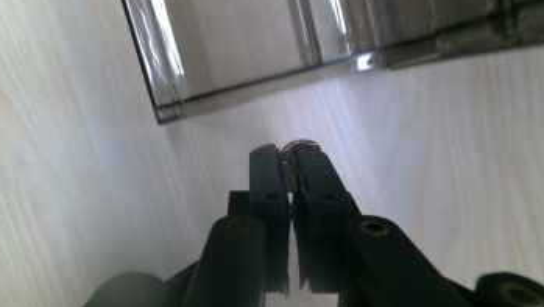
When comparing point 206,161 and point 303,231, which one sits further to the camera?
point 206,161

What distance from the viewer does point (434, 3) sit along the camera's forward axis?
0.478 ft

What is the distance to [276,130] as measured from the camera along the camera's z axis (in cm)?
15.6

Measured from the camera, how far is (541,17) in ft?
0.26

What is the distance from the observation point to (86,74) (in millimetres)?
148

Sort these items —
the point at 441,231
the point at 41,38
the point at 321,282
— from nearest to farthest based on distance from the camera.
the point at 321,282 < the point at 41,38 < the point at 441,231

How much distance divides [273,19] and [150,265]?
0.13 meters

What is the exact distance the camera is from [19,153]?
0.15 m

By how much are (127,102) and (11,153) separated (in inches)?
2.46

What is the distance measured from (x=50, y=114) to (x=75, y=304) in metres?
0.10

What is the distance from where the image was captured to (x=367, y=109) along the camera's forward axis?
0.15 meters

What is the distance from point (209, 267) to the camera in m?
0.06

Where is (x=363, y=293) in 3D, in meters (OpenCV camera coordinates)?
(0.018, 0.027, 0.067)

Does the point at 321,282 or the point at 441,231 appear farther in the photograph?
the point at 441,231

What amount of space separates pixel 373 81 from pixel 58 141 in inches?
5.81

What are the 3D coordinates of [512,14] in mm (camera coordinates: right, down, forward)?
(57, -33, 83)

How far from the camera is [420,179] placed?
16.2cm
